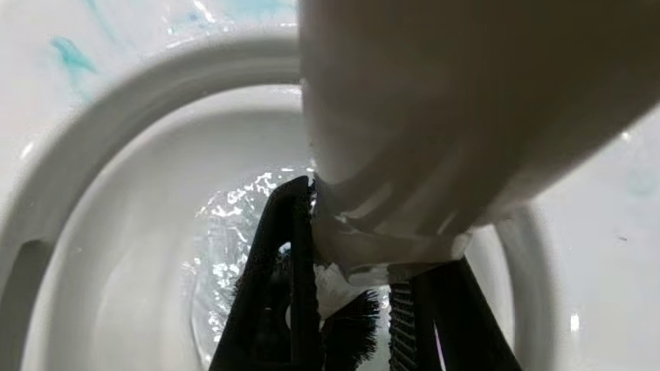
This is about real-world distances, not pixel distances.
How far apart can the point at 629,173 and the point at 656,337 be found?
3.09 inches

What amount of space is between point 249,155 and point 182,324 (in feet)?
0.441

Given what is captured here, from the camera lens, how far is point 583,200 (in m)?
0.278

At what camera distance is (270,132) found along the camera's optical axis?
37.0 cm

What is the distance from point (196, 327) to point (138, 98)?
0.618ft

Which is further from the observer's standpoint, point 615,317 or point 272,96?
point 272,96

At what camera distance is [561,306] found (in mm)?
275

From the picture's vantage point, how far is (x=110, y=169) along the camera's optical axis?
1.091ft

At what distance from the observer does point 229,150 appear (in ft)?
1.237

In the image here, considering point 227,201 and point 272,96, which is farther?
point 227,201

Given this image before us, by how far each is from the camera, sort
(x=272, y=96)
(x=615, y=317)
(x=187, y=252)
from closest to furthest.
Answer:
(x=615, y=317), (x=272, y=96), (x=187, y=252)

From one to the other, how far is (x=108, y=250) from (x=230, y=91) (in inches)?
5.15

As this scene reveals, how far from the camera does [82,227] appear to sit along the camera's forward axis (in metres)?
0.334

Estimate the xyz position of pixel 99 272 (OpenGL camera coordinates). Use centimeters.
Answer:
(-15.0, -5.6, -35.4)

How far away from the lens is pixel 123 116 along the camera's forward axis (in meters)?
0.306

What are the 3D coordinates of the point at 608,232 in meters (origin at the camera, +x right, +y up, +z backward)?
(0.132, -0.023, -0.276)

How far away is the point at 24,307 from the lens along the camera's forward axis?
302 millimetres

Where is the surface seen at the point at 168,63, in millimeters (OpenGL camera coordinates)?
(-83, 62, -288)

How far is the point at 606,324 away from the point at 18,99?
0.307 meters

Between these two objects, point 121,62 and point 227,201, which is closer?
point 121,62

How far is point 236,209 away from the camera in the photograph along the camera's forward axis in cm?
42.2

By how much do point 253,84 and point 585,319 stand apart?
8.52 inches

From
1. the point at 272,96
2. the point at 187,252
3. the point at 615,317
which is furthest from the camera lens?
the point at 187,252
